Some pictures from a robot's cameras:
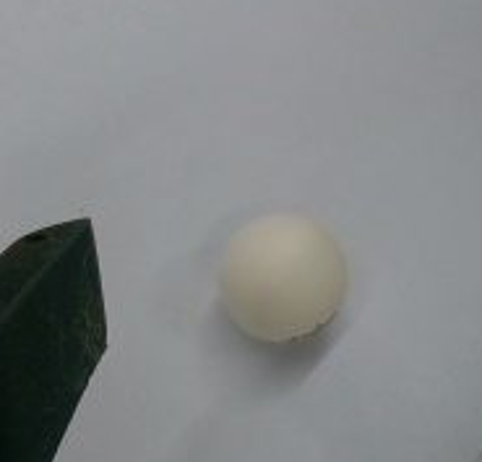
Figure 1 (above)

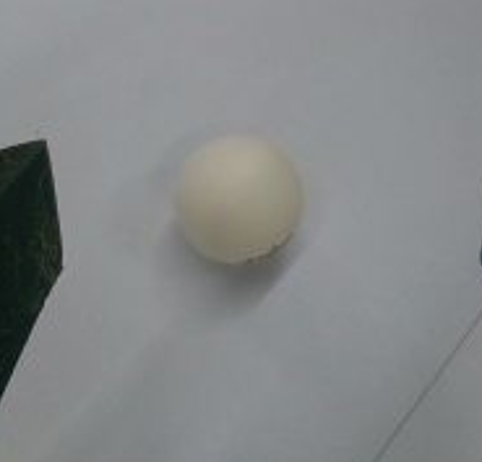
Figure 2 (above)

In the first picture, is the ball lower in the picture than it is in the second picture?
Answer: Yes
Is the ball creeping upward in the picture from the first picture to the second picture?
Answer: Yes
